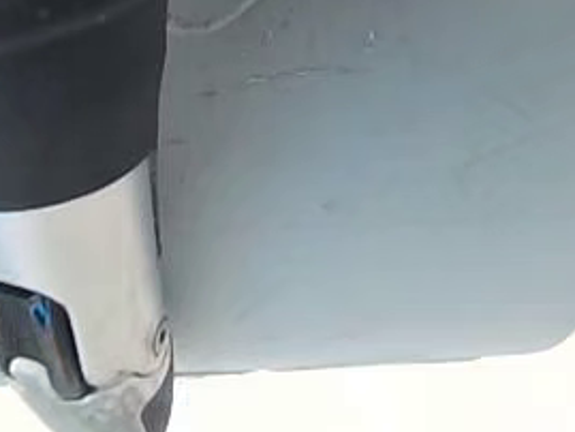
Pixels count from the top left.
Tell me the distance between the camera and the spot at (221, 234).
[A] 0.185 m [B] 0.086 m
[B] 0.086 m
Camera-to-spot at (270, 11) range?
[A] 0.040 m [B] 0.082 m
[B] 0.082 m
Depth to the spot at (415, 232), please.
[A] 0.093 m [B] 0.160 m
[A] 0.093 m
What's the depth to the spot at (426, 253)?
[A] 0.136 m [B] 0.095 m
[B] 0.095 m
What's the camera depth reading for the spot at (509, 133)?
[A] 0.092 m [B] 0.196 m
[A] 0.092 m
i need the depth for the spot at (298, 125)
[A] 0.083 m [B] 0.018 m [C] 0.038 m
[A] 0.083 m
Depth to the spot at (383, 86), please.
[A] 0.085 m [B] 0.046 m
[A] 0.085 m
